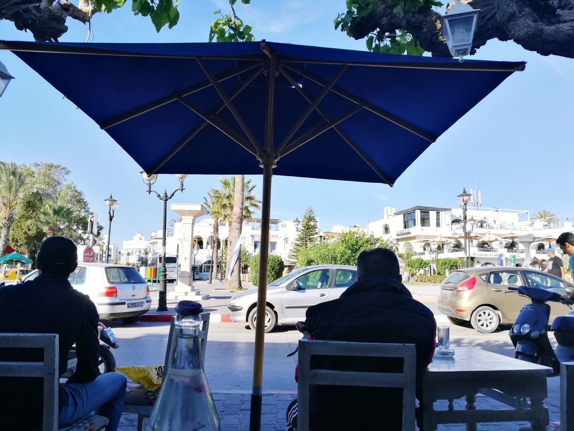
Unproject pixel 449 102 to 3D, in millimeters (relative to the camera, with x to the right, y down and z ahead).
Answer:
(1292, -899, 3432)

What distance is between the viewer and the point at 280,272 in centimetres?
2130

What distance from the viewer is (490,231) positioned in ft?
188

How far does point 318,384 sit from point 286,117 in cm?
289

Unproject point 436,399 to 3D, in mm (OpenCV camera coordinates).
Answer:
(840, 1038, 2428)

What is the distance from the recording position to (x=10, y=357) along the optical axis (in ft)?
7.00

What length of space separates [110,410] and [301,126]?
2979mm

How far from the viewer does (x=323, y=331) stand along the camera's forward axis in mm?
2094

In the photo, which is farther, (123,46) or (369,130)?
(369,130)

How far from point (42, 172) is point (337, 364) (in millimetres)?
60798

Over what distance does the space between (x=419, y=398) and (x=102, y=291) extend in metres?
9.84

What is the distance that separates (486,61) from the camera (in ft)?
8.78

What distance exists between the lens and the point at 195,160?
15.9 feet

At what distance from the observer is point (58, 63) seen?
2955mm

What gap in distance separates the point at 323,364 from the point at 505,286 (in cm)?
995

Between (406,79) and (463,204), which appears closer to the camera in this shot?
(406,79)

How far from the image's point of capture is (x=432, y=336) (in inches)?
82.8

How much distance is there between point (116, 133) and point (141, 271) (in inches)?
1474

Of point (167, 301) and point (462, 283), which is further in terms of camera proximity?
point (167, 301)

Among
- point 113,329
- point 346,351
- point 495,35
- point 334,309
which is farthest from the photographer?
point 113,329

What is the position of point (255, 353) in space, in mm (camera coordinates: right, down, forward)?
(-222, 970, 3029)

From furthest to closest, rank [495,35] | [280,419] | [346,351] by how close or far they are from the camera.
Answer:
[495,35]
[280,419]
[346,351]

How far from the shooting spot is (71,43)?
2586 mm
